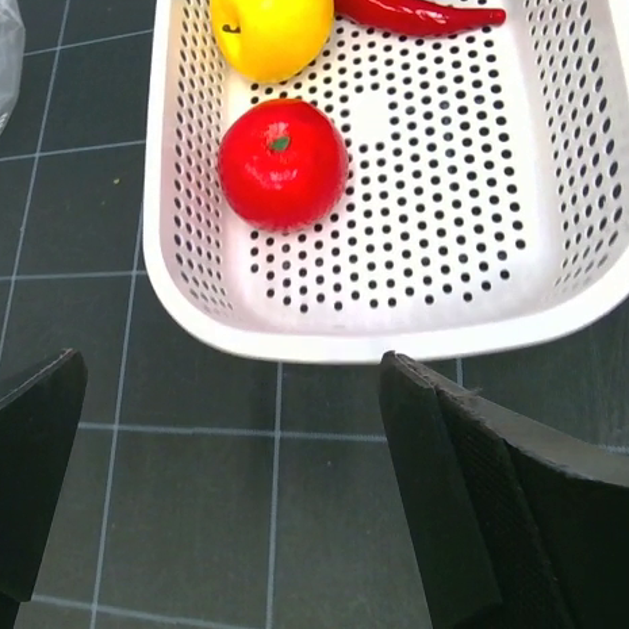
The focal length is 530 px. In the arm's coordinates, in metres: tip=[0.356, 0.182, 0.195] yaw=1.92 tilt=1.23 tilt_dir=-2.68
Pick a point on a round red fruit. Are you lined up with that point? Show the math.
Round red fruit: at (283, 154)
Going straight down, the gripper lands at: (327, 432)
Offset right in the image ≈ -0.006 m
Offset up in the image ≈ 0.139 m
Image right, in the arm's axes = (cos(yaw), sin(yaw)) = (cos(1.92), sin(1.92)) = (-0.342, 0.940)
Image up, in the arm's axes = (-sin(yaw), cos(yaw)) = (-0.940, -0.342)
Move = offset right · image right + offset up · image up = -0.006 · (-0.342, 0.940) + 0.139 · (-0.940, -0.342) = (-0.129, -0.053) m
Target = tip + move = (0.356, 0.182) + (-0.129, -0.053) = (0.227, 0.129) m
Length of the move = √((-0.129)² + (-0.053)²) = 0.139 m
Lined up (within 0.02 m)? 0.139 ≥ 0.02, so no
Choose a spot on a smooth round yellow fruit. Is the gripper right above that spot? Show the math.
Smooth round yellow fruit: at (271, 23)
Going straight down, the gripper lands at: (327, 432)
Offset right in the image ≈ -0.011 m
Offset up in the image ≈ 0.239 m
Image right, in the arm's axes = (cos(yaw), sin(yaw)) = (cos(1.92), sin(1.92)) = (-0.342, 0.940)
Image up, in the arm's axes = (-sin(yaw), cos(yaw)) = (-0.940, -0.342)
Move = offset right · image right + offset up · image up = -0.011 · (-0.342, 0.940) + 0.239 · (-0.940, -0.342) = (-0.221, -0.092) m
Target = tip + move = (0.356, 0.182) + (-0.221, -0.092) = (0.135, 0.090) m
Length of the move = √((-0.221)² + (-0.092)²) = 0.239 m
Lined up (within 0.02 m)? 0.239 ≥ 0.02, so no
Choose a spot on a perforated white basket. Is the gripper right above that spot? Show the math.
Perforated white basket: at (502, 215)
Going straight down, the gripper lands at: (327, 432)
Offset right in the image ≈ 0.110 m
Offset up in the image ≈ 0.122 m
Image right, in the arm's axes = (cos(yaw), sin(yaw)) = (cos(1.92), sin(1.92)) = (-0.342, 0.940)
Image up, in the arm's axes = (-sin(yaw), cos(yaw)) = (-0.940, -0.342)
Move = offset right · image right + offset up · image up = 0.110 · (-0.342, 0.940) + 0.122 · (-0.940, -0.342) = (-0.152, 0.062) m
Target = tip + move = (0.356, 0.182) + (-0.152, 0.062) = (0.204, 0.244) m
Length of the move = √((-0.152)² + 0.062²) = 0.164 m
Lined up (within 0.02 m)? 0.164 ≥ 0.02, so no
